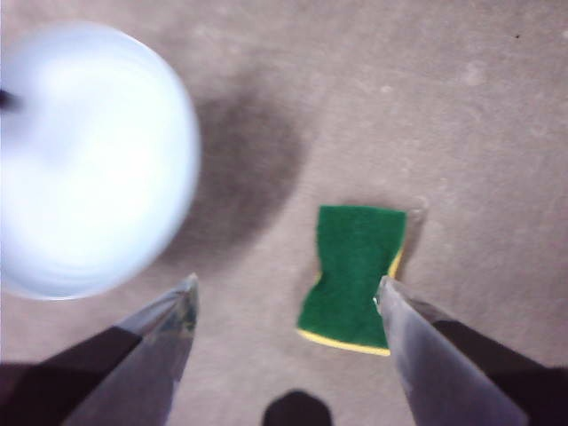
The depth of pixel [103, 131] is 328 mm.
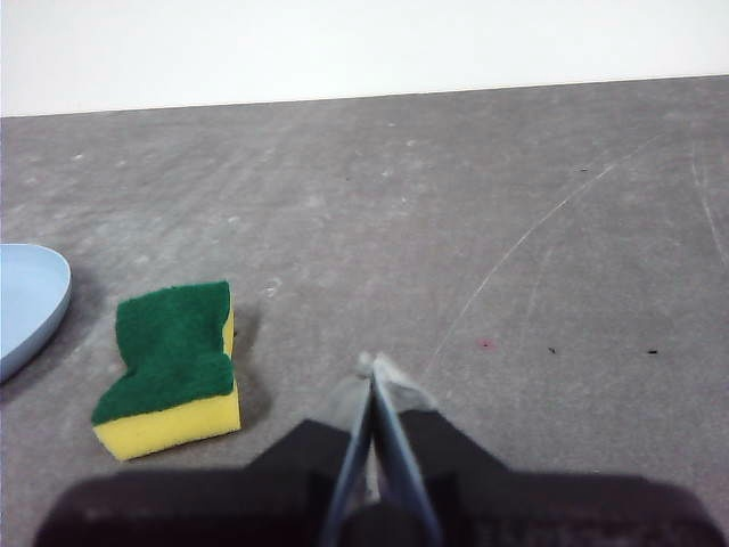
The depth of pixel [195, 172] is 581 mm.
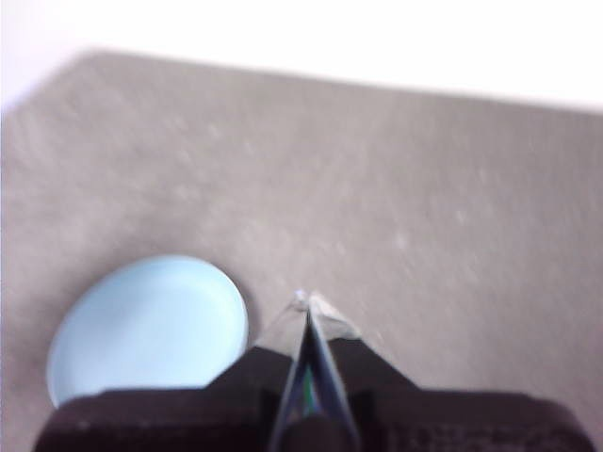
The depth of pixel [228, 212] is 581 mm.
